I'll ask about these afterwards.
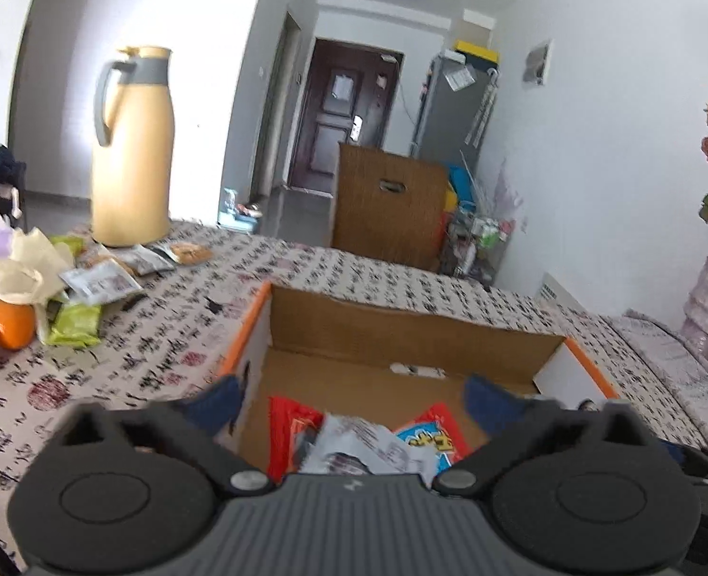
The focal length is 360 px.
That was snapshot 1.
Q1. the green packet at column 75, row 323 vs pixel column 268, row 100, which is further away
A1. pixel column 268, row 100

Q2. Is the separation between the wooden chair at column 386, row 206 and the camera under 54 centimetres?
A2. no

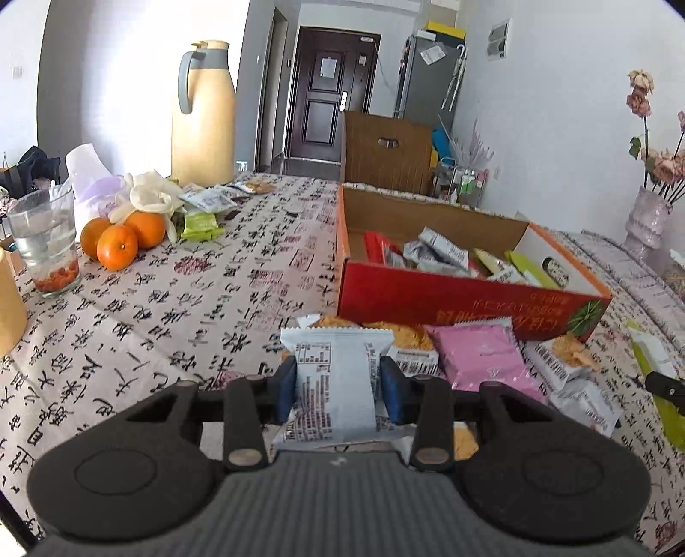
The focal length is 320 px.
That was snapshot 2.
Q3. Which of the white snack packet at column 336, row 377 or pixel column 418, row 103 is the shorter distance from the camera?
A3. the white snack packet at column 336, row 377

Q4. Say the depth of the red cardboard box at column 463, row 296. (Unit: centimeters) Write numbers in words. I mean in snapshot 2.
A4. twenty-six centimetres

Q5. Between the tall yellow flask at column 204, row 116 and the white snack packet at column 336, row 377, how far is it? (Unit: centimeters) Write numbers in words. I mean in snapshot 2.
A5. fifty-nine centimetres

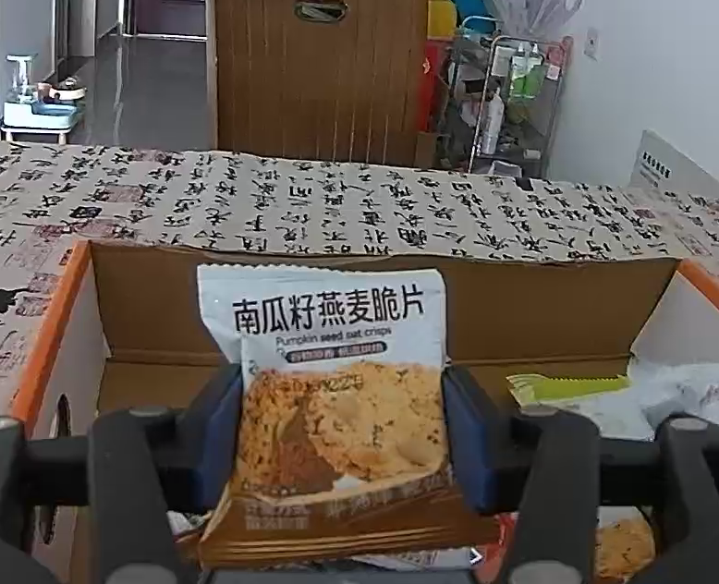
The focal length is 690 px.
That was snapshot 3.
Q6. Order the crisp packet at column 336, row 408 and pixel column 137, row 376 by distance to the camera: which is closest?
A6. the crisp packet at column 336, row 408

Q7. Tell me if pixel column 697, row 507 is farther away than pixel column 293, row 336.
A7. no

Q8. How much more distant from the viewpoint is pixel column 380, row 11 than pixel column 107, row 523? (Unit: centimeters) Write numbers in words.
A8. one hundred four centimetres

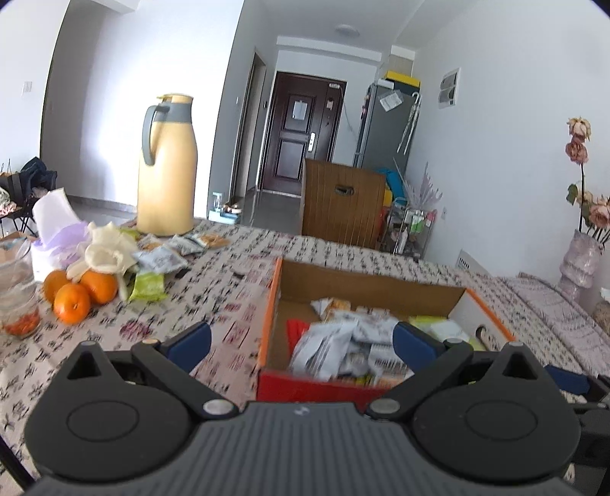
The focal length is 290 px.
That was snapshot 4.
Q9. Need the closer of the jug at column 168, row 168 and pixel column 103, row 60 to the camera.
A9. the jug at column 168, row 168

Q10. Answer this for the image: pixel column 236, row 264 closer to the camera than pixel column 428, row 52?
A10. yes

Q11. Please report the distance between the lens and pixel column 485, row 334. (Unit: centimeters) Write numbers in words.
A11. thirty-six centimetres

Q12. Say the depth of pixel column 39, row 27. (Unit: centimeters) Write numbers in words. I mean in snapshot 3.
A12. two hundred seventy-seven centimetres

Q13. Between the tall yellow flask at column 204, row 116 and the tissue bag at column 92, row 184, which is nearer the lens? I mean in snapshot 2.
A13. the tissue bag

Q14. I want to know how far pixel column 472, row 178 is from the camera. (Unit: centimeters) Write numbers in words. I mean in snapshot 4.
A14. one hundred fifty-three centimetres

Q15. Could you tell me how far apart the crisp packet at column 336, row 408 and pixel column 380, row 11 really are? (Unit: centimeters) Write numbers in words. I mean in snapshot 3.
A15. one hundred eight centimetres

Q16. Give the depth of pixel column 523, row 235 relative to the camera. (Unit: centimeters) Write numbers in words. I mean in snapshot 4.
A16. one hundred one centimetres

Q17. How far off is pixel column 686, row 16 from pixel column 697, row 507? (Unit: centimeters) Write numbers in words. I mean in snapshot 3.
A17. one hundred fifty-nine centimetres

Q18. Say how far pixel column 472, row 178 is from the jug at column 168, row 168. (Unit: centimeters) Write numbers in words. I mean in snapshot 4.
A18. one hundred seventy-one centimetres

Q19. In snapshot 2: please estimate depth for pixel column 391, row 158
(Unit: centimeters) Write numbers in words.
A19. one hundred twenty centimetres

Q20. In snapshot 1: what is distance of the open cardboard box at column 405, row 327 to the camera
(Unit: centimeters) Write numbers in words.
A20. thirty-three centimetres

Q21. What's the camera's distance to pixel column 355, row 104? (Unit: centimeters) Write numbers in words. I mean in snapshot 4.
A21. four hundred twenty-two centimetres

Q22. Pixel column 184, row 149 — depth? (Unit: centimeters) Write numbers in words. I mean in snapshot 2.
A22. fifty-four centimetres

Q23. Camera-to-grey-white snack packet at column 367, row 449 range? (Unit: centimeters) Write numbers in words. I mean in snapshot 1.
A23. eighteen centimetres

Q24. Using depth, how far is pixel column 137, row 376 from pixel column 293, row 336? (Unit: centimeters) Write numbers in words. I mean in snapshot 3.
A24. nineteen centimetres

